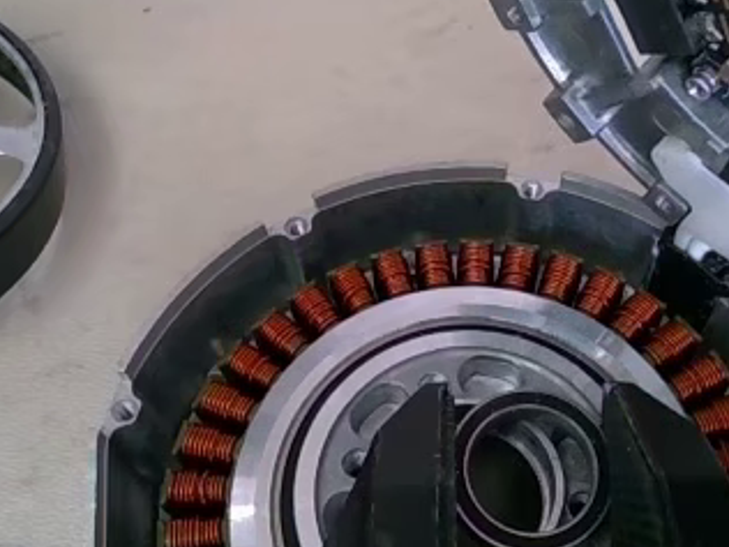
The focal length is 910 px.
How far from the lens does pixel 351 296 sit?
0.425ft

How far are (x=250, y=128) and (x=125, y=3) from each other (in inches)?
1.90

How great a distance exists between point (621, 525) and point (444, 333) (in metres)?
0.043

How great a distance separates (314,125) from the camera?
17.8 centimetres

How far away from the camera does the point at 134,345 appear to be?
12.1 cm

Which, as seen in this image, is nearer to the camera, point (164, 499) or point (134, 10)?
point (164, 499)

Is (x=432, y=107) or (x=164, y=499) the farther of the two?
(x=432, y=107)

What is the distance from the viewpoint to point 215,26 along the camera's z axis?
0.195 meters

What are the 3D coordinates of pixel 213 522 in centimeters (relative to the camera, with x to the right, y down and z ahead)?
(-1.8, 3.1, 11.4)

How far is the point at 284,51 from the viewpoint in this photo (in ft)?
0.623

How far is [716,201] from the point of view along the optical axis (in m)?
0.109

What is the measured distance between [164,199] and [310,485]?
0.076 meters

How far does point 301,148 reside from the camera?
0.174 m

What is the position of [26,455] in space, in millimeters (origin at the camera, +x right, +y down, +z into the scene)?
(-52, 28, 145)

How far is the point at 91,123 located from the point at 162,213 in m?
0.028

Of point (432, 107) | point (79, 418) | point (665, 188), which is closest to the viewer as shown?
point (665, 188)

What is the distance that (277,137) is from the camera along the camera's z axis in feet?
0.579

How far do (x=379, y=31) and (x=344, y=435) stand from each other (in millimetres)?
104

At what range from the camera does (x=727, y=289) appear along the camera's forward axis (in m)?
0.119

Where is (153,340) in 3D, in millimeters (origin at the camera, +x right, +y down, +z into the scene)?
(-28, 9, 122)

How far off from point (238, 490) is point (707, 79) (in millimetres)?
75

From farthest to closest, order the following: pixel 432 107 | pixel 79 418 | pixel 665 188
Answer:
pixel 432 107
pixel 79 418
pixel 665 188

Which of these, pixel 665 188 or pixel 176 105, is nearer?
pixel 665 188
